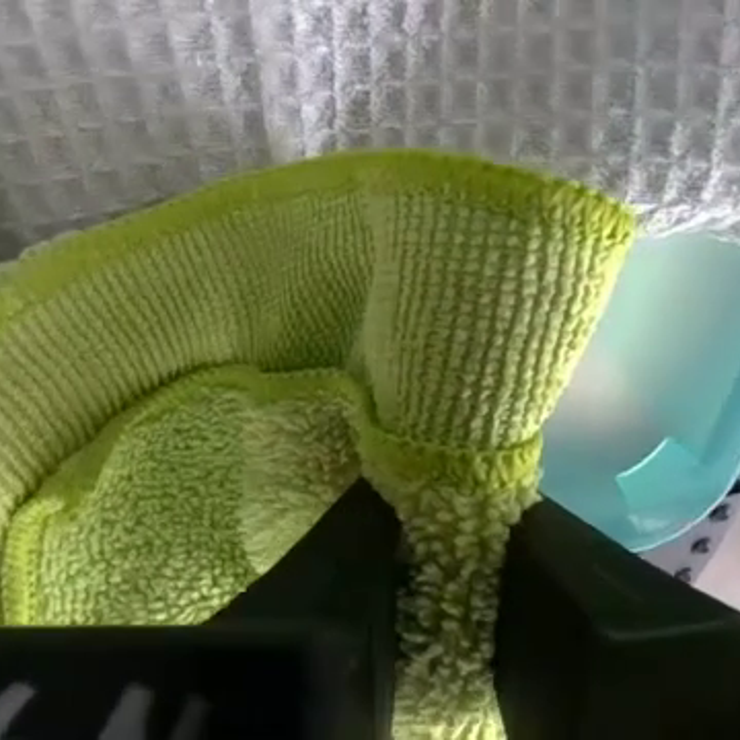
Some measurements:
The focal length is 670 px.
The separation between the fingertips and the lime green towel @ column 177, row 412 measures four centimetres.
